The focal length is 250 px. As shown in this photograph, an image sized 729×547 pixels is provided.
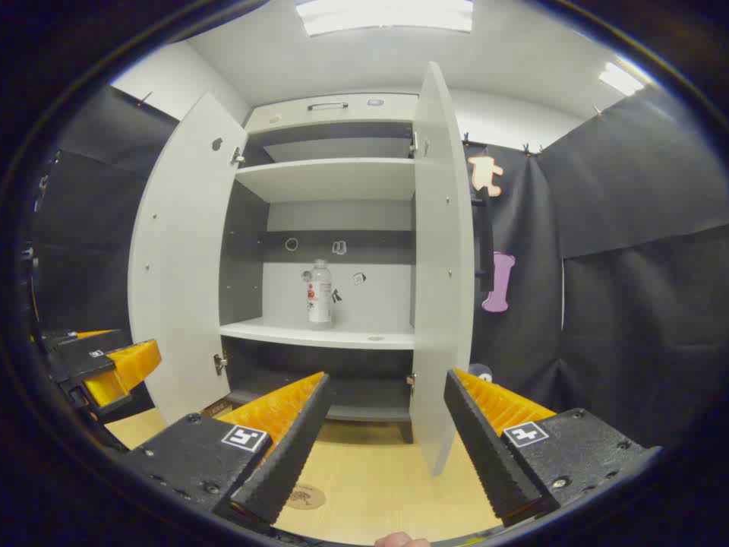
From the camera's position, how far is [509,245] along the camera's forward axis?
1001mm

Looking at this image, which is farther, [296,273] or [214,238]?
[296,273]

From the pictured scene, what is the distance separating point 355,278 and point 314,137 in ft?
1.741

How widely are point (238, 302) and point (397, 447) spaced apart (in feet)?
2.125

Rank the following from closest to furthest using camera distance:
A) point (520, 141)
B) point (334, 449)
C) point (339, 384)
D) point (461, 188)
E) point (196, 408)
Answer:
point (461, 188), point (196, 408), point (334, 449), point (339, 384), point (520, 141)

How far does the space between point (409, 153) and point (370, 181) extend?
17.9 cm

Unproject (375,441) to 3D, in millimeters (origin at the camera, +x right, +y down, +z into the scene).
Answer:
(22, 541, 536)

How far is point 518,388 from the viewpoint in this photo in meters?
0.917

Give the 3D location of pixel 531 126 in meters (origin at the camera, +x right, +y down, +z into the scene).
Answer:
(1.063, -1.115, 1.019)

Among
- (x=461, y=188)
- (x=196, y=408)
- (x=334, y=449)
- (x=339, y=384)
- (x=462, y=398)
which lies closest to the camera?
(x=462, y=398)

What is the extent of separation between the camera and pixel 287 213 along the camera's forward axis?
81.3 centimetres

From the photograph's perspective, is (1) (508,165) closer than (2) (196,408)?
No

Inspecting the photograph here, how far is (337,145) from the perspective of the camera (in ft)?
2.196

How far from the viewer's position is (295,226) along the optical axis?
813 millimetres

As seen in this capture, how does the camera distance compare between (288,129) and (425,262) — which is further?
(288,129)

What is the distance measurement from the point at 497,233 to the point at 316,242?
82.2 centimetres

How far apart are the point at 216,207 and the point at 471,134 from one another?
4.484 feet

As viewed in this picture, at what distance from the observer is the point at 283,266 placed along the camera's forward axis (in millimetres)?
809

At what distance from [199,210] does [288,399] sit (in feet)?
1.643

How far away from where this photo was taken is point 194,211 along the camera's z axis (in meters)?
0.403

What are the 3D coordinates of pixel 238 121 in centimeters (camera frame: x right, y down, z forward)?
(-37.1, -49.4, 49.7)

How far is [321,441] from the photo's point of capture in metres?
0.527

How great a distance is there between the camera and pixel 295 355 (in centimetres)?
84.1
